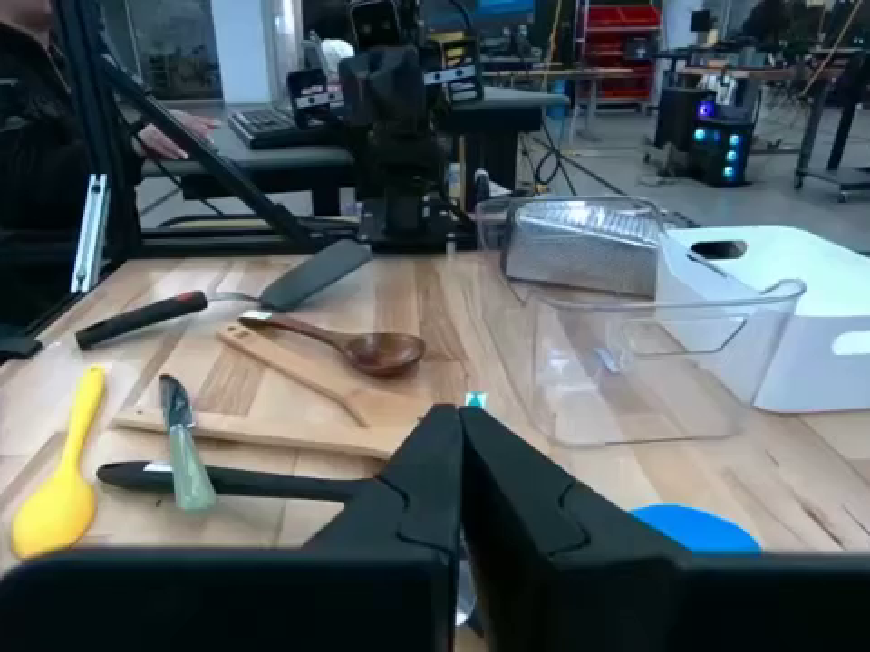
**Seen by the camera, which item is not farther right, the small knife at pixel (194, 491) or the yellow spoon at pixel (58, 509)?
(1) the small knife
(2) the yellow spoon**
2

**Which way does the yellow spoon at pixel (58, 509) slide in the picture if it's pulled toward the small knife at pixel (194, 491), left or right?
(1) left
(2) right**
2

